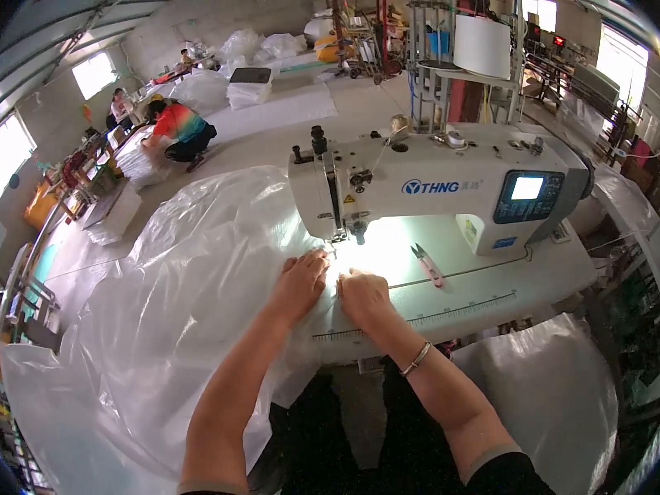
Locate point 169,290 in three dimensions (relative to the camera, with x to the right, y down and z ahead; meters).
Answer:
(-0.251, 0.066, 0.334)

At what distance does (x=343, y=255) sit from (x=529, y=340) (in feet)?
2.181

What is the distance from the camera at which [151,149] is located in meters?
1.769

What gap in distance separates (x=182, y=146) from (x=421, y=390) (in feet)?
7.995

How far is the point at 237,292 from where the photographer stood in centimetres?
42.6

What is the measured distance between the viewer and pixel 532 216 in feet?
1.052

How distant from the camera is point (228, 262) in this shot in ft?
1.371

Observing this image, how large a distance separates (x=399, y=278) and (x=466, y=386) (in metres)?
0.220

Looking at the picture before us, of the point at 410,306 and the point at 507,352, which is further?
the point at 507,352

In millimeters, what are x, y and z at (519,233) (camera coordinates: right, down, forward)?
(396, -31, 419)

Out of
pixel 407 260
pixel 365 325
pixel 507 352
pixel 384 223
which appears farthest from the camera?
pixel 507 352

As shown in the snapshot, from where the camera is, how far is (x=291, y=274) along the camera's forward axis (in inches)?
16.41

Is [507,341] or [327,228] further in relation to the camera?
[507,341]

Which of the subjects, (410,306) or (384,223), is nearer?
(410,306)

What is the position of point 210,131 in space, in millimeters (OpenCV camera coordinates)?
(-1108, -1082, 1984)

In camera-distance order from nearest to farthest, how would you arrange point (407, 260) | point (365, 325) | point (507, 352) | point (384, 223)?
point (365, 325) < point (407, 260) < point (384, 223) < point (507, 352)

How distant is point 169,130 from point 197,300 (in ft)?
7.530

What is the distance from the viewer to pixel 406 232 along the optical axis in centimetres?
49.0

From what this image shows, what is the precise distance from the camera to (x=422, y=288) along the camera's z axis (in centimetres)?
41.4

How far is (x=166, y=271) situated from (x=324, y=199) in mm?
263

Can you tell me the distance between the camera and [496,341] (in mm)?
595

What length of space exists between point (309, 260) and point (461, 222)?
1.028 ft

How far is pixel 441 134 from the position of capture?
0.964ft
